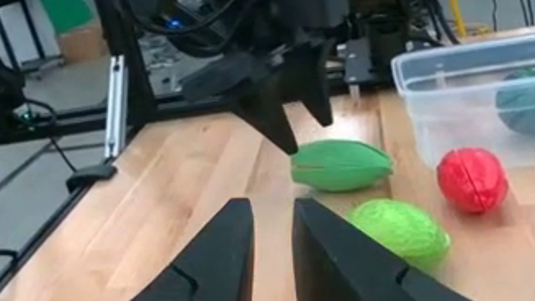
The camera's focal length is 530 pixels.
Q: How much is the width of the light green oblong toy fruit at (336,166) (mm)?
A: I'd put it at 43 millimeters.
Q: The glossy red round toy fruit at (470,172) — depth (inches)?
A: Looks like 15.5 inches.
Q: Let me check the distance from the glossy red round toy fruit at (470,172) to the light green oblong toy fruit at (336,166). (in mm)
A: About 108 millimeters, straight-line.
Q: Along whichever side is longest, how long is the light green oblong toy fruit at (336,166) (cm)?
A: It comes to about 8.4 centimeters.
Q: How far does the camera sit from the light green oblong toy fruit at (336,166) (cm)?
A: It's roughly 45.8 centimeters from the lens.
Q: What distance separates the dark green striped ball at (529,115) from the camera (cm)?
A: About 42.1 centimeters from the camera.
